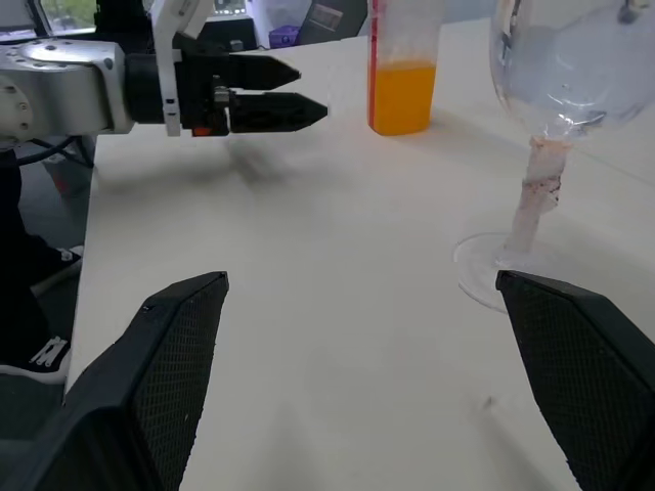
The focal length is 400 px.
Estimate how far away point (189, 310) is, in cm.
7.9
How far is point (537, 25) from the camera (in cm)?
14.7
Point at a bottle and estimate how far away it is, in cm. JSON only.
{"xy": [405, 26], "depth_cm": 34.2}
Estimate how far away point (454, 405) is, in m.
0.169
